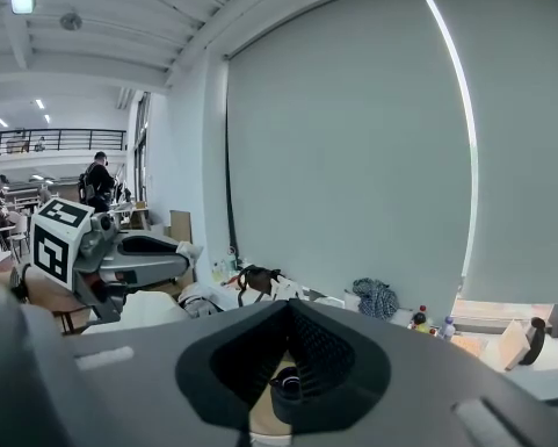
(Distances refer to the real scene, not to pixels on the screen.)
the point at (132, 178) → the point at (259, 150) length = 6637 millimetres
the point at (132, 178) depth value = 5309 millimetres
d_depth(the point at (318, 208), the point at (379, 204)) = 236 millimetres
the point at (191, 167) depth from viewpoint = 1600 millimetres
Euclidean the point at (318, 208)–the point at (191, 167) = 1310 millimetres
distant one of the point at (259, 150), the point at (353, 74) = the point at (259, 150)
